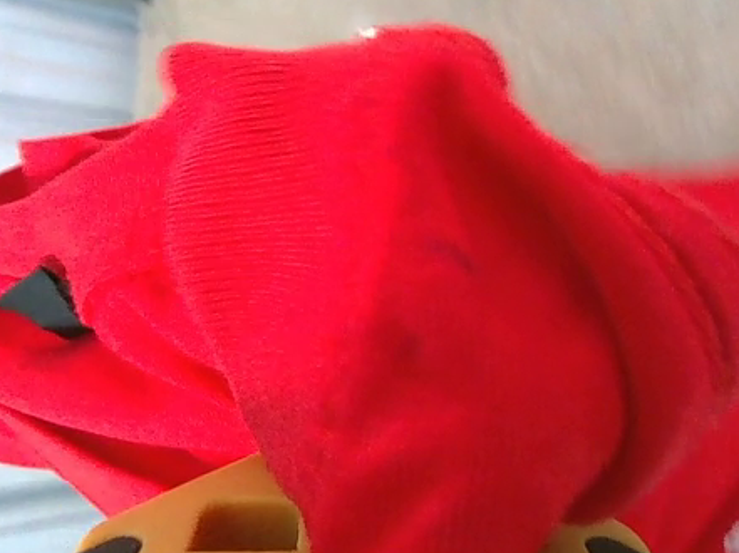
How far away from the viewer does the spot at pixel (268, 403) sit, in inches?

2 in

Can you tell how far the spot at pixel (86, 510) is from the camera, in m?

0.75 m

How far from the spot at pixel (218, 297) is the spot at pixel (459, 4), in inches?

11 in

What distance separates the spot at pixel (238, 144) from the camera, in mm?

60 mm

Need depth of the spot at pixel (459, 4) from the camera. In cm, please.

30 cm

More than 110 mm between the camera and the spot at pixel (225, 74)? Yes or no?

No

